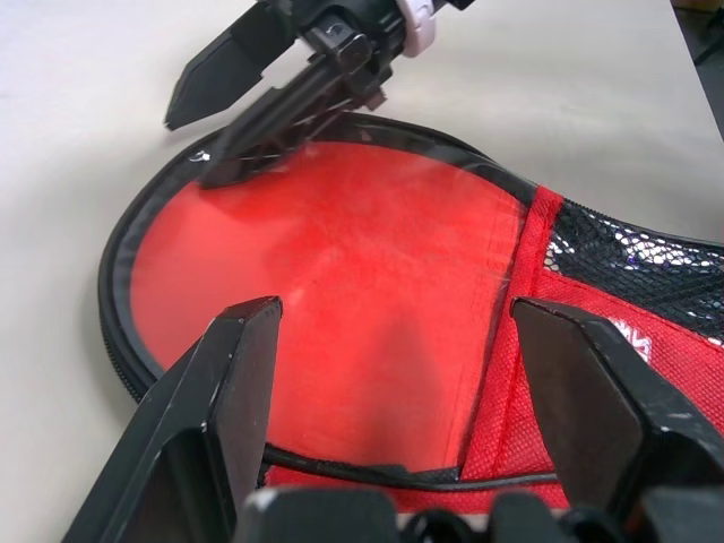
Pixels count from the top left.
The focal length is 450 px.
Prompt: If I drew a straight line from pixel x=329, y=36 to pixel x=707, y=173, how long would it be, in centimetres? Answer in JSON.
Response: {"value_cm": 23.3}

Prompt: If I'm looking through this camera, how far away is pixel x=120, y=304, in centimetres? Answer in JSON.
Response: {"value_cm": 15.6}

Prompt: Guess how far pixel x=434, y=296 is from the lens. [centimetres] Answer in JSON.
Response: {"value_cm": 16.8}

Prompt: Is pixel x=329, y=36 in front of pixel x=483, y=249, as seen from the camera? Answer in JSON.
Response: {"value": true}

Prompt: Please tell me the depth of pixel x=707, y=173 as seen from the camera. [centimetres] Answer in JSON.
Response: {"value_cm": 25.3}

Prompt: Which one is more distant from the lens: pixel x=222, y=253 or pixel x=490, y=381? Answer in JSON.
Response: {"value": "pixel x=222, y=253"}

